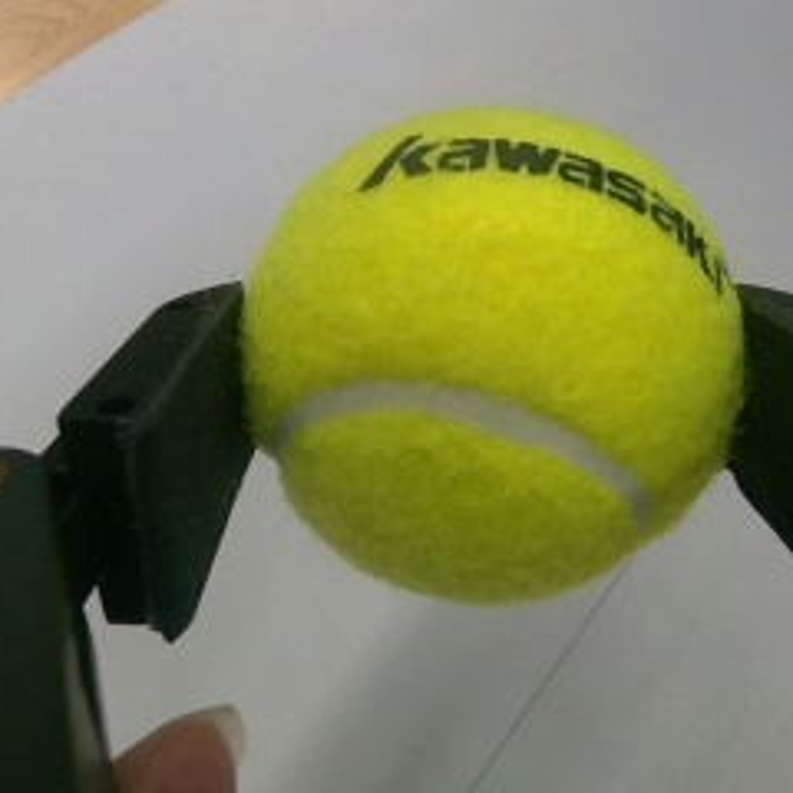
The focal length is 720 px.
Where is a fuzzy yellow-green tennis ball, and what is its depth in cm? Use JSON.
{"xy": [490, 351], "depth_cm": 8.2}
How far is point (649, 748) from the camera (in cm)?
18.5
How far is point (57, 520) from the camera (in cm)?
7.4
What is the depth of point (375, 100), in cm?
29.7
